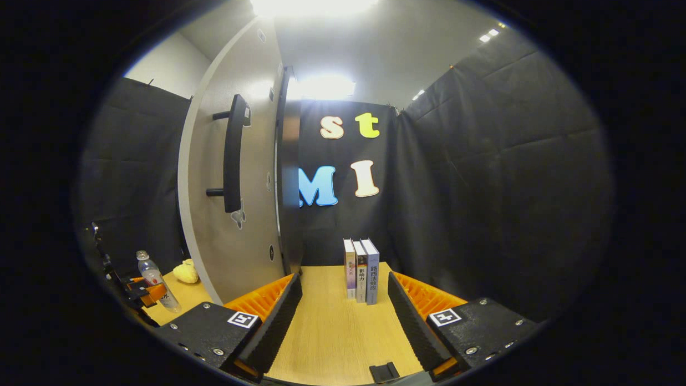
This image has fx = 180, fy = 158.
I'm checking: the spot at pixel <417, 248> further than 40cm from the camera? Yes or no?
Yes.
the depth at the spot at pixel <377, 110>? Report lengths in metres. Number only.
1.098
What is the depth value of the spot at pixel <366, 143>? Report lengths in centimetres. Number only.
103.5
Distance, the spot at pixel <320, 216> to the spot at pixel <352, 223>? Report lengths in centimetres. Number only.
17.5
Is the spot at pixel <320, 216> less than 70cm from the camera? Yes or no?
No.
